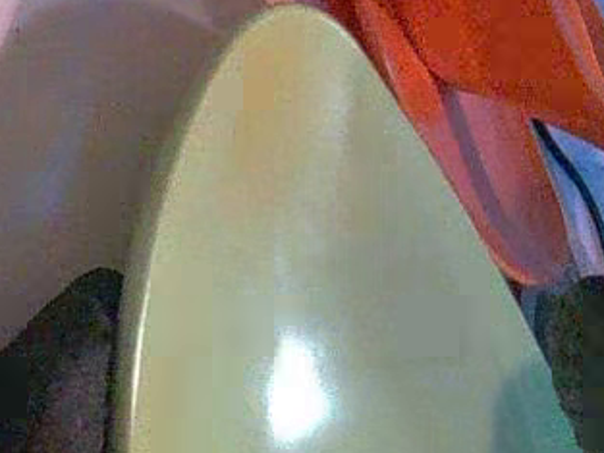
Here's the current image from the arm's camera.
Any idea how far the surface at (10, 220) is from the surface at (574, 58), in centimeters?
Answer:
Approximately 17.9 cm.
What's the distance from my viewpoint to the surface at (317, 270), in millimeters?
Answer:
The depth is 162 mm.
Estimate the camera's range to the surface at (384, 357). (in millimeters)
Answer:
180 mm.
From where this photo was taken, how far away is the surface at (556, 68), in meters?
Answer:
Looks like 0.237 m.
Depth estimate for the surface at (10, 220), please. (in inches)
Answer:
Close to 4.0 in.
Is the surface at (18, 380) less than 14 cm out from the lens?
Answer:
yes
